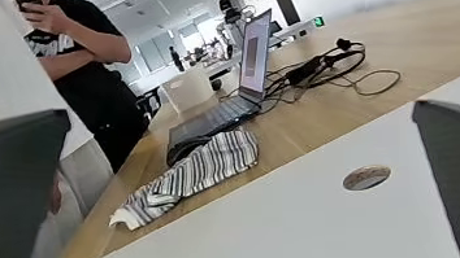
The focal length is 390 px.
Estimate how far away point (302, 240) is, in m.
0.373
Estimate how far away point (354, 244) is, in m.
0.336
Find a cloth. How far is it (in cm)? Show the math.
Pixel: (231, 152)
Edges: (111, 218), (254, 139)
Size in the image = √((254 - 111)² + (218 - 139)²) = 163 px
True size ≈ 28.7 cm
Distance from the camera = focal length · true size / size in the image = 390 · 28.7 / 163 = 68.7 cm
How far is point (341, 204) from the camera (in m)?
0.402
